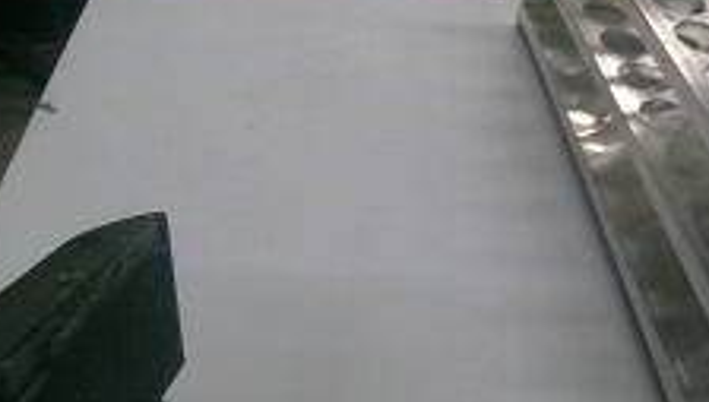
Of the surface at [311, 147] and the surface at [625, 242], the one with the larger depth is the surface at [311, 147].
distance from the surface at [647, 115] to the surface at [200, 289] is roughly 5.9 inches
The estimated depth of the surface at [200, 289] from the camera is 8.4 inches.
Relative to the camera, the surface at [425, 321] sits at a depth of 8.2 inches.
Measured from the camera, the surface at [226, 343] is 7.9 inches away.
